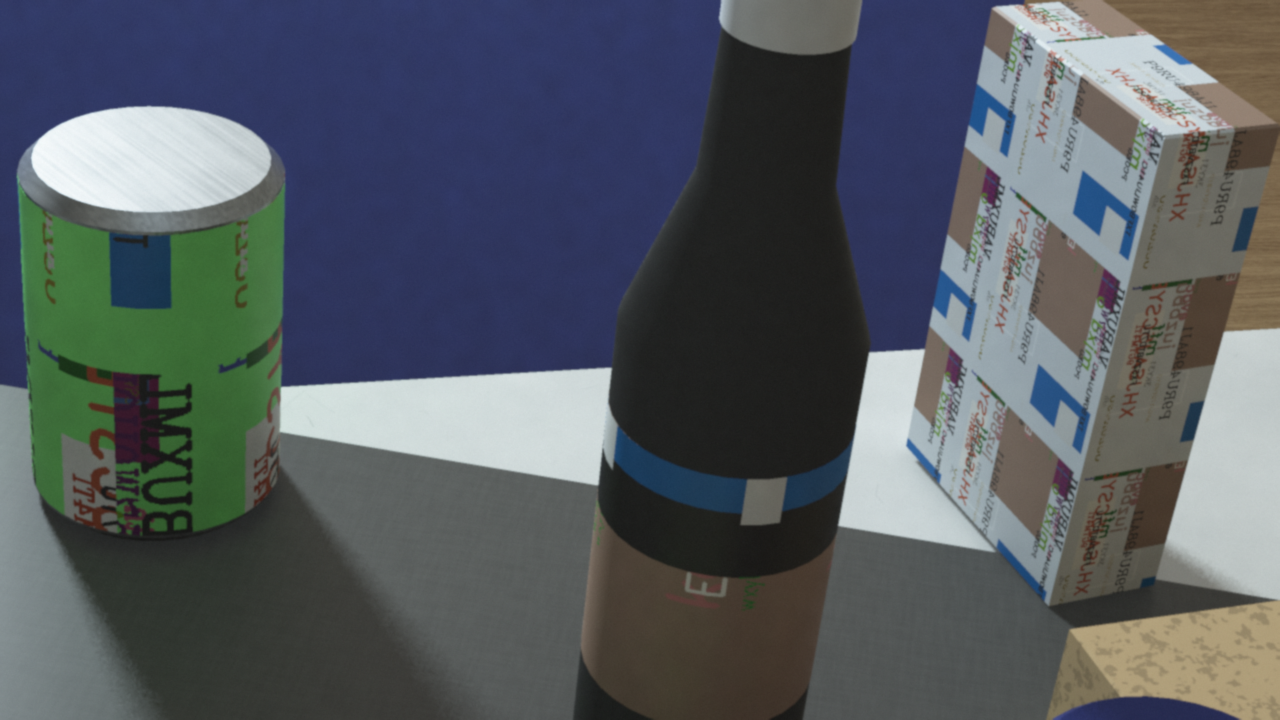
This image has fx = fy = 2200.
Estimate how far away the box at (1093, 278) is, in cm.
66.1
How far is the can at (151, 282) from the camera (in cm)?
64.5
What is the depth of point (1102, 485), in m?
0.648
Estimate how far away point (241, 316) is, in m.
0.622
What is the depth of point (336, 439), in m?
0.711
